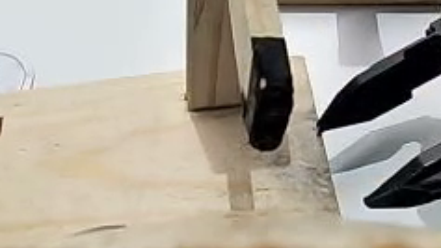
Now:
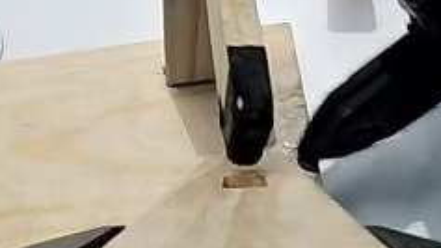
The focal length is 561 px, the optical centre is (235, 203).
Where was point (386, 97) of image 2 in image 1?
moved
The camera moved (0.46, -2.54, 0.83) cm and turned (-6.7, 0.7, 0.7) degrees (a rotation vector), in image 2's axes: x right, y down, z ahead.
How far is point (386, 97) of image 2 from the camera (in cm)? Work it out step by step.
Same point in image 1: it moved, so can't triangulate
Estimated depth ~ 24.7 cm
